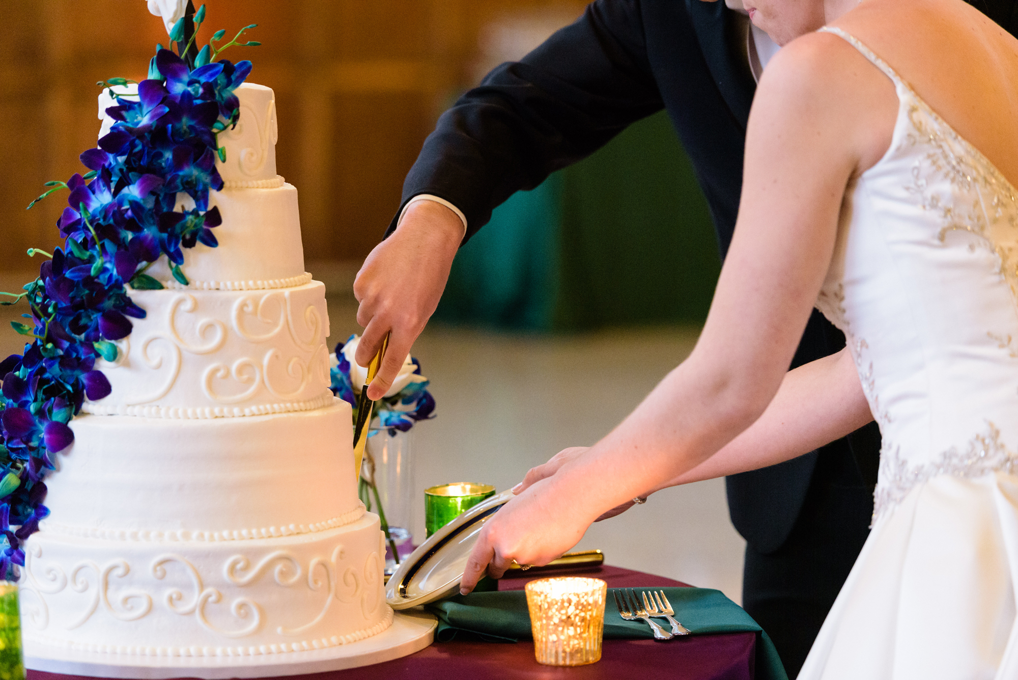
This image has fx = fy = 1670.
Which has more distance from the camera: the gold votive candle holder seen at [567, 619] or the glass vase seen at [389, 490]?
The glass vase sits farther back.

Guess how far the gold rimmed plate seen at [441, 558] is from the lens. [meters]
Its depth is about 1.619 meters.

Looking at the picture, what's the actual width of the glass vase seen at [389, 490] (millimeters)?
About 56 millimeters, judging by the image.

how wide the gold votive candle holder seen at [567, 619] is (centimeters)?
That'd be about 6.4 centimeters.

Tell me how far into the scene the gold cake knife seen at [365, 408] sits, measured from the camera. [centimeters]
Close to 175.1 centimeters.

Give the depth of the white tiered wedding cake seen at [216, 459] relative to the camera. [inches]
It's 58.4 inches away.

